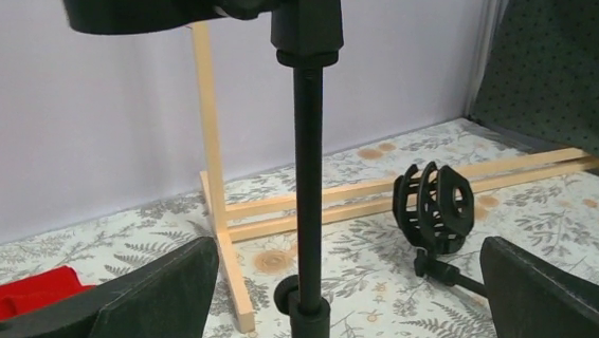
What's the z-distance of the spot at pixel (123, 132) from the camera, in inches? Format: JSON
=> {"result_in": 22.3}
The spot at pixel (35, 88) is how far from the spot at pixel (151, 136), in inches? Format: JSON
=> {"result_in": 5.1}
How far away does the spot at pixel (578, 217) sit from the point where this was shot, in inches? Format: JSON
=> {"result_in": 21.3}
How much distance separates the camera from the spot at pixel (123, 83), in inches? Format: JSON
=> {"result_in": 21.5}
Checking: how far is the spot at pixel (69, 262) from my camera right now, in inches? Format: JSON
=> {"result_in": 19.5}
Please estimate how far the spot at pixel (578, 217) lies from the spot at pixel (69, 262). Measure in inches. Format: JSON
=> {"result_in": 23.5}
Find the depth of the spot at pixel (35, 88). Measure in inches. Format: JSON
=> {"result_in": 19.9}
